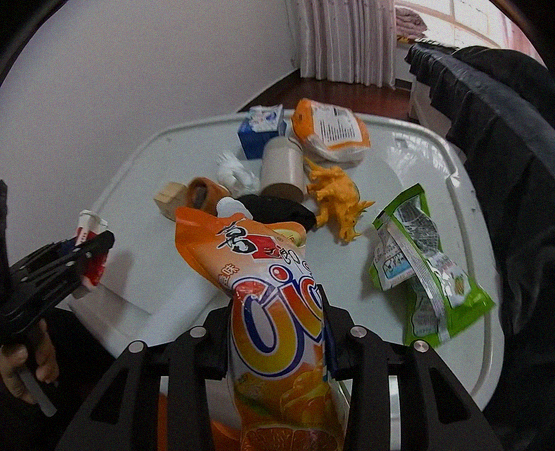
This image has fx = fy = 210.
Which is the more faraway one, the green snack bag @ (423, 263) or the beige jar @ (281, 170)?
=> The beige jar.
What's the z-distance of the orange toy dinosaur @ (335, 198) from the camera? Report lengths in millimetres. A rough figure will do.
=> Roughly 189 millimeters.
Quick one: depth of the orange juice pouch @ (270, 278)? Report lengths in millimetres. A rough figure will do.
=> Roughly 82 millimeters.
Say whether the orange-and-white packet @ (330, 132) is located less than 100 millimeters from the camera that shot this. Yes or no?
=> No.
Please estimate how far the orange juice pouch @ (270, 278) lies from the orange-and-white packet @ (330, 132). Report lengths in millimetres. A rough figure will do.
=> Roughly 236 millimeters.
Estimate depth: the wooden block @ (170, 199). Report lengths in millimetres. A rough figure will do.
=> Roughly 228 millimeters.
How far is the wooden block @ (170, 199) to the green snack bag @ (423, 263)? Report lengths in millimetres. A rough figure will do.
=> Roughly 260 millimeters.
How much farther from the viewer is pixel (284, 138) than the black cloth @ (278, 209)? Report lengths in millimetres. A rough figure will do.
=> Roughly 46 millimeters.
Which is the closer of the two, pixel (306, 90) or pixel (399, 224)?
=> Pixel (399, 224).
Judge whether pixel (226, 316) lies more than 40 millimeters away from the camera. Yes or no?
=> Yes.
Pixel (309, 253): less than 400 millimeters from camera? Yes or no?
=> Yes.
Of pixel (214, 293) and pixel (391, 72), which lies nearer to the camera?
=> Pixel (214, 293).
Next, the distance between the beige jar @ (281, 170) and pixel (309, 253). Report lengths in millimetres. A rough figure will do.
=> Roughly 88 millimeters.
